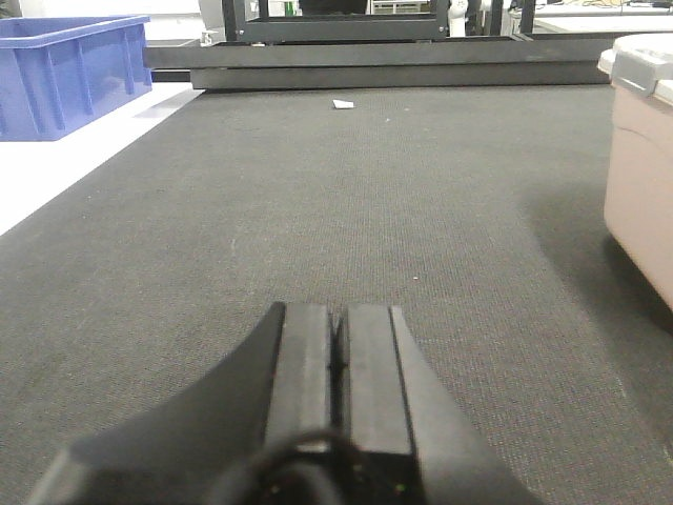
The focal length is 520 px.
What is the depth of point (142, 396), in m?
0.28
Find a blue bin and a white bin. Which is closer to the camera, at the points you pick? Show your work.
Blue bin: at (68, 68), depth: about 82.2 cm
White bin: at (638, 63), depth: about 33.2 cm
Compare the depths: 33.2 < 82.2
Closer: white bin
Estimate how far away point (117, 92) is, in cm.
92.5
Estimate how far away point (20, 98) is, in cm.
77.4
